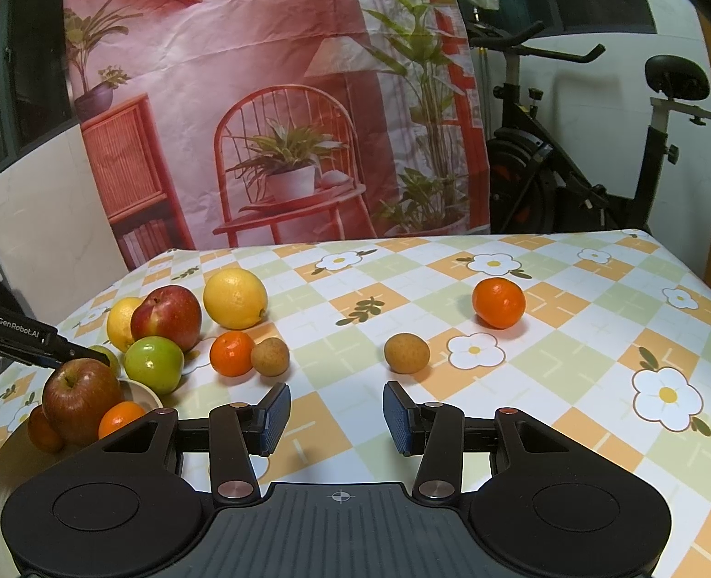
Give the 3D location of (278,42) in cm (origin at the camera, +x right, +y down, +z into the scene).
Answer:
(-20.0, -68.3, 74.6)

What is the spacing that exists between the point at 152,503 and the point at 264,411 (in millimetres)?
59

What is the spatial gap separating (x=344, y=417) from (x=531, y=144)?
118.3 centimetres

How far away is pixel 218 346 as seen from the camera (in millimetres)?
238

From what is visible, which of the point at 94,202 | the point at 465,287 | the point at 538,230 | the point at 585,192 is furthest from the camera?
the point at 538,230

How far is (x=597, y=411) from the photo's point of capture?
14.6 centimetres

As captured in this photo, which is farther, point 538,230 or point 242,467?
point 538,230

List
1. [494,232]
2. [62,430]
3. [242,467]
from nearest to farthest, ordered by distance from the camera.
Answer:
[242,467] → [62,430] → [494,232]

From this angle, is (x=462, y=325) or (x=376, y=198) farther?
(x=376, y=198)

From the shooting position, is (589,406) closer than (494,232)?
Yes

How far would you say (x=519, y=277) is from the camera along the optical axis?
0.30m

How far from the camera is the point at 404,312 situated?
28.2cm

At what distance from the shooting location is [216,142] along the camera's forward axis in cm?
79.3

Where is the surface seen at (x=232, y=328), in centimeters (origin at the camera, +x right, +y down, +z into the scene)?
(-11.0, 3.5, 29.2)

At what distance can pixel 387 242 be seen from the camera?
44.4 centimetres

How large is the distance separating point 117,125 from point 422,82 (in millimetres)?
912

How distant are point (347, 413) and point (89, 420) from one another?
0.17 metres

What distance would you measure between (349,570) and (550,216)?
4.235ft

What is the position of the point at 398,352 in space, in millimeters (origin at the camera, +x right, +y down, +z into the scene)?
(26, 39, 206)

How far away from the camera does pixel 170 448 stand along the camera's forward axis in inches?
2.54

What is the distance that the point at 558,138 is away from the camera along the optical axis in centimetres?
114.7

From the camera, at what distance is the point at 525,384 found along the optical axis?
0.18m

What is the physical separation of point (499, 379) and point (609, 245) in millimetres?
280
